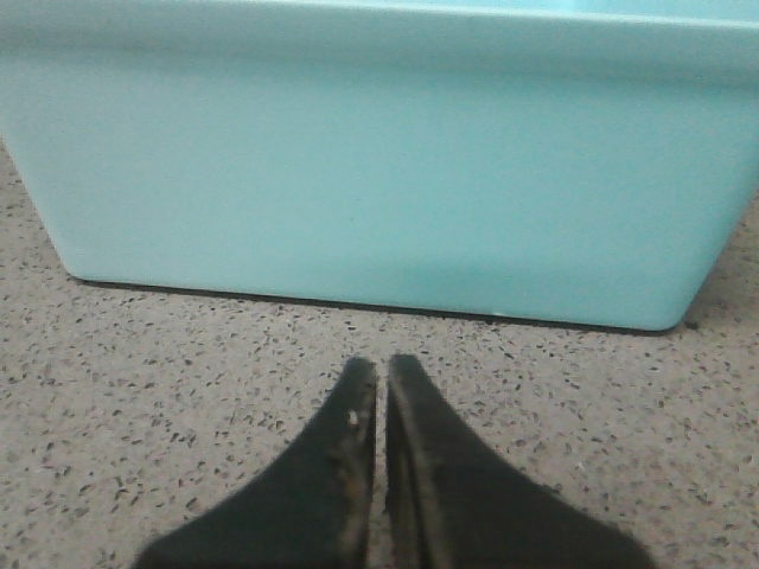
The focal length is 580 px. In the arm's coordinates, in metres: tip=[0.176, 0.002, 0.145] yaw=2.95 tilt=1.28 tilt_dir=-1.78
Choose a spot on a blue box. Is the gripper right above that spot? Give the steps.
Blue box: pixel (380, 154)
Spot straight below the gripper: (362, 540)
Gap right in the image ≈ -0.001 m
Gap up in the image ≈ 0.078 m
Image right, in the arm's axes = (cos(yaw), sin(yaw)) = (cos(2.95), sin(2.95)) = (-0.982, 0.190)
Image up, in the arm's axes = (-sin(yaw), cos(yaw)) = (-0.190, -0.982)
Move = gap right * image right + gap up * image up = -0.001 * (-0.982, 0.190) + 0.078 * (-0.190, -0.982) = (-0.014, -0.077) m
Goal = tip + move = (0.176, 0.002) + (-0.014, -0.077) = (0.162, -0.075) m
Length of the move = sqrt((-0.014)^2 + (-0.077)^2) = 0.078 m
Lined up (within 0.02 m)? 0.078 >= 0.02, so no
